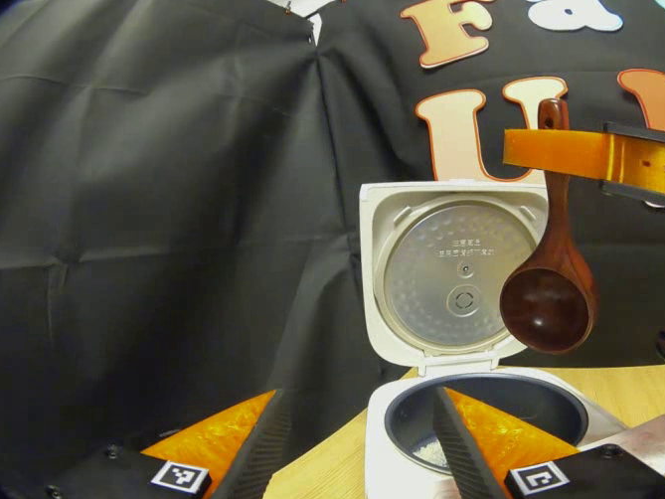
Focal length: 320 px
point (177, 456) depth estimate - 0.077 m
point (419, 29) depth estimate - 0.634 m
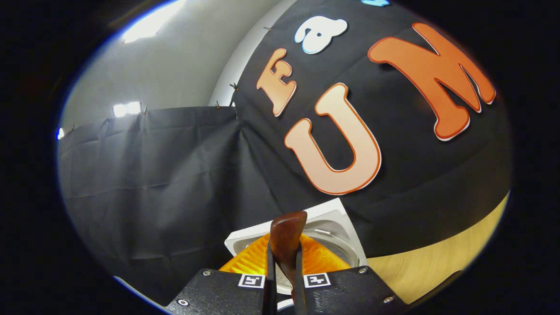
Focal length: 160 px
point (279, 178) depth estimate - 0.728 m
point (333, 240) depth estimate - 0.173 m
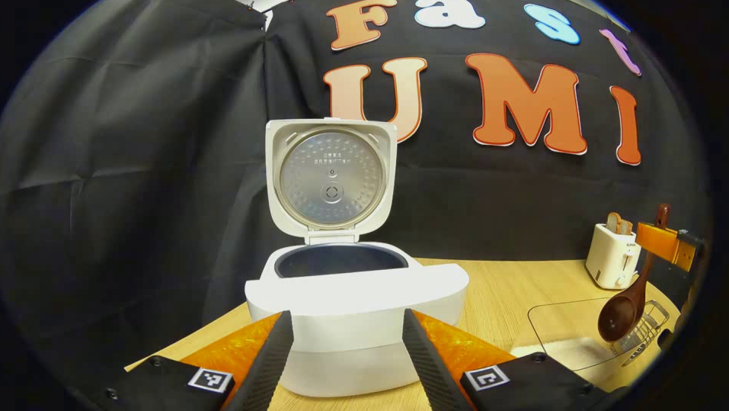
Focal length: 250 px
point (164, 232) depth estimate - 0.491 m
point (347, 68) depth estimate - 0.677 m
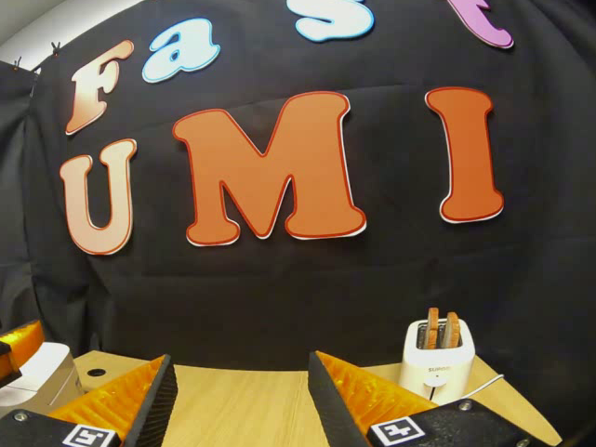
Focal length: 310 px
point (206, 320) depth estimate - 0.623 m
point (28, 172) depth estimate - 0.722 m
